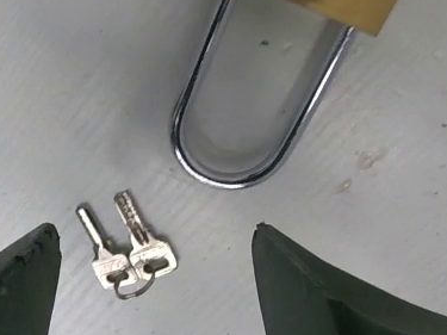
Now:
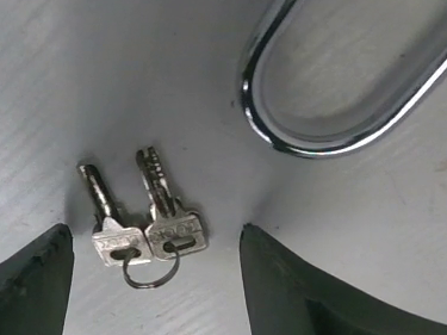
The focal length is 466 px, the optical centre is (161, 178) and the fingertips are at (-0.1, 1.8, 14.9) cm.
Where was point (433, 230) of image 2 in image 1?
[352, 242]
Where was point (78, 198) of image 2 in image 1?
[79, 235]
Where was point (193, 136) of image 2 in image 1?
[152, 182]
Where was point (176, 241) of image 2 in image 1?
[153, 264]
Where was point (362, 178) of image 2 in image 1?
[282, 203]
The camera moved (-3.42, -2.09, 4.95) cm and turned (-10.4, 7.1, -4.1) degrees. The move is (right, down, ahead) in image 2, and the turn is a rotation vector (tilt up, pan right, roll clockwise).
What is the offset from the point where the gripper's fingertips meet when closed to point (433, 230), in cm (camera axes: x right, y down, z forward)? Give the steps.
Same point in image 1: (352, 242)
Lens distortion: small
Without the rotation = (352, 242) rotated by (10.4, -7.1, 4.1) degrees = (284, 167)
Shift in x = 284 - 433 = -149 px
Pixels from centre = 284 - 161 = 123 px
Depth = (focal length * move right - pixels from centre * move ahead) / shift = (466 * (-3.42) - 123 * 4.95) / (-149) = (-1593.72 - 608.85) / (-149) = -2202.57 / (-149) = 14.8 cm
Right of the camera = (x - centre x) * depth / focal length = (433 - 161) * 14.8 / 466 = 8.6 cm
Down from the camera = (y - centre y) * depth / focal length = (230 - 178) * 14.8 / 466 = 1.7 cm
Offset = (right, down, depth) - fingertips = (8.6, 1.7, 14.8) - (-0.1, 1.8, 14.9) = (8.7, -0.1, -0.1) cm
Between the fingers? no
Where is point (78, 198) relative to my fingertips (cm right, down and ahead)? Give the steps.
Same point in image 1: (79, 235)
Lens distortion: small
Without the rotation = (79, 235) rotated by (10.4, -7.1, 4.1) degrees = (17, 142)
Shift in x = 17 - 78 = -61 px
Pixels from centre = 17 - 161 = -144 px
Depth = (focal length * move right - pixels from centre * move ahead) / shift = (466 * (-3.42) - (-144) * 4.95) / (-61) = (-1593.72 - (-712.8)) / (-61) = -880.92 / (-61) = 14.4 cm
Right of the camera = (x - centre x) * depth / focal length = (78 - 161) * 14.4 / 466 = -2.6 cm
Down from the camera = (y - centre y) * depth / focal length = (198 - 178) * 14.4 / 466 = 0.6 cm
Offset = (right, down, depth) - fingertips = (-2.6, 0.6, 14.4) - (-0.1, 1.8, 14.9) = (-2.5, -1.2, -0.5) cm
Between the fingers? maybe
